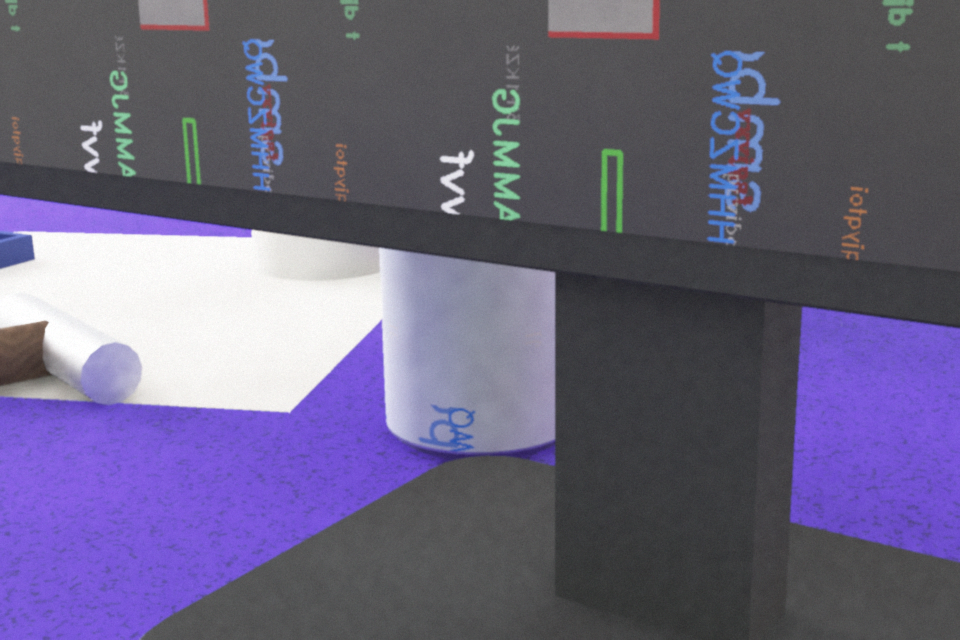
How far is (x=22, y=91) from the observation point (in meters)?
0.394

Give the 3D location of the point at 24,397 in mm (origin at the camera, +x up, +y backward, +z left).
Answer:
(-33, -527, 194)

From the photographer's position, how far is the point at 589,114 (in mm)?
282

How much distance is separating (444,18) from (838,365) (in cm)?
31.7

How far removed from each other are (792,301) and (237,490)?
0.232m

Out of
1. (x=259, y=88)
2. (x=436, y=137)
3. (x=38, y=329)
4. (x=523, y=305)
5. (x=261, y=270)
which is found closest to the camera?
(x=436, y=137)

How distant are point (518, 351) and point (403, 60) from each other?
15.5 centimetres

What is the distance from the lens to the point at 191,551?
38.5 cm

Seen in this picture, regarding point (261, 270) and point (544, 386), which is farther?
point (261, 270)

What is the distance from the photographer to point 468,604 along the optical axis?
1.083 feet

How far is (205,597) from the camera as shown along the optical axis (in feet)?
1.103

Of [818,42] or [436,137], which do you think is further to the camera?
[436,137]

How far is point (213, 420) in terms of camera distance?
497 mm

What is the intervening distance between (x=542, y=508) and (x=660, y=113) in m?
0.157

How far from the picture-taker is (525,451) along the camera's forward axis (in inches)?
17.76

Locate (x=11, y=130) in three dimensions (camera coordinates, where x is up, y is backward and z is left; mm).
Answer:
(61, -402, 152)

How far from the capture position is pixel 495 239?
30.5 centimetres

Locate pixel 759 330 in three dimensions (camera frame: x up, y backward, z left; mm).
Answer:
(-2, -282, -64)

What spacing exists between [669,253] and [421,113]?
7.4 centimetres

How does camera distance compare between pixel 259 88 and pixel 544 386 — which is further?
pixel 544 386

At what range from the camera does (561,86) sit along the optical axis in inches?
11.18

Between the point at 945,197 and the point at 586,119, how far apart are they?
0.081 m

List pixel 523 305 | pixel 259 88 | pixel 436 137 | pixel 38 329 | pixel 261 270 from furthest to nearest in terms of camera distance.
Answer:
pixel 261 270 > pixel 38 329 > pixel 523 305 > pixel 259 88 > pixel 436 137
